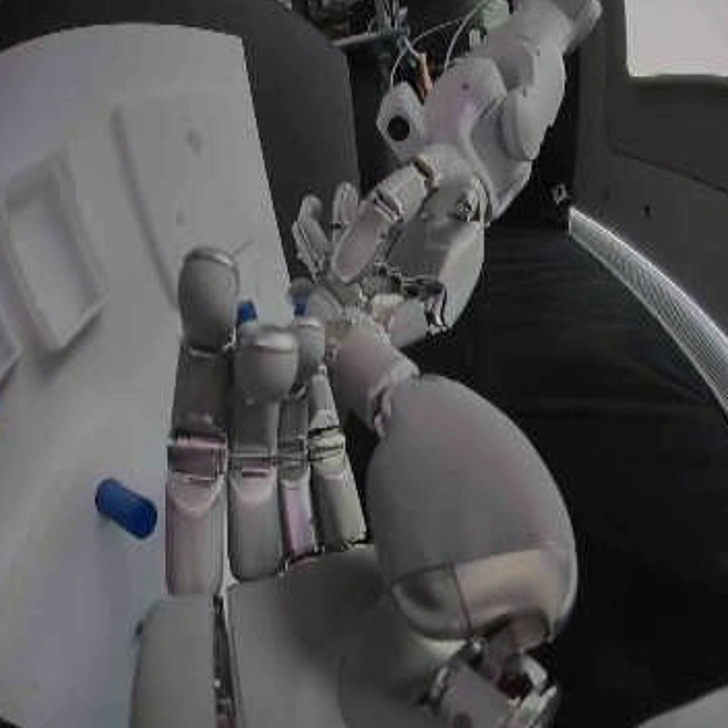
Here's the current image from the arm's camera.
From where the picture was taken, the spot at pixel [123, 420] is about 0.127 meters away.
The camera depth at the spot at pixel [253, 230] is 0.251 meters.
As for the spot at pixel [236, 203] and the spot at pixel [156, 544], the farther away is the spot at pixel [236, 203].
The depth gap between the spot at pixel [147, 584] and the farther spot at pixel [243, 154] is 0.100 meters.
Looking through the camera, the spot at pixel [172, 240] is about 0.157 meters away.
